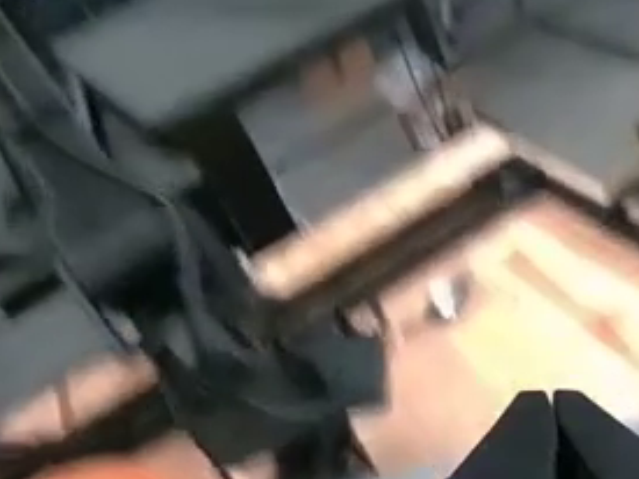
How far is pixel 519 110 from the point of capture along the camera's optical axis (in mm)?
2771

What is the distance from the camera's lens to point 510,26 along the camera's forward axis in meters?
3.43

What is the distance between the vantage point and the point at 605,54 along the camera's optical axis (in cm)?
284.7

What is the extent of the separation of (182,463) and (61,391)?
234 millimetres

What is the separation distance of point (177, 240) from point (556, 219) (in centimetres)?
42.6

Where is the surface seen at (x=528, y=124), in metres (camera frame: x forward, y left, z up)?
(2.644, -0.751, 0.416)

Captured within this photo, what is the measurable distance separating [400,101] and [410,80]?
0.267 ft

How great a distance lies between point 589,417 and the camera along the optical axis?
87mm

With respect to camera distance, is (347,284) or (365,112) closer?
(347,284)

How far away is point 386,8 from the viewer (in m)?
1.10

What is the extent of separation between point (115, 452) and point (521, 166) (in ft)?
1.64

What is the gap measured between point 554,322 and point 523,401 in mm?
565

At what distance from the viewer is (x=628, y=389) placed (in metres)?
0.54

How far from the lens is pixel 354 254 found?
0.83 m

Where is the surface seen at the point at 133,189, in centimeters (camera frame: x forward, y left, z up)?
(47.4, 10.3, 2.8)

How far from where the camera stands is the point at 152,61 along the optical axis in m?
1.25

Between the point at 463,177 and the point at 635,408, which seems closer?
the point at 635,408

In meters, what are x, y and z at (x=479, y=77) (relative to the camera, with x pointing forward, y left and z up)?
(3.138, -0.677, 0.677)

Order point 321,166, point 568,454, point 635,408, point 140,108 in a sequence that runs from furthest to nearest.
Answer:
1. point 321,166
2. point 140,108
3. point 635,408
4. point 568,454

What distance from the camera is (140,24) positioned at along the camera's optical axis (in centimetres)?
146.2

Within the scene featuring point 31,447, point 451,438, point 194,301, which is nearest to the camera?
point 194,301

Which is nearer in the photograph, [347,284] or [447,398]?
[447,398]

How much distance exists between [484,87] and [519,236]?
2416mm
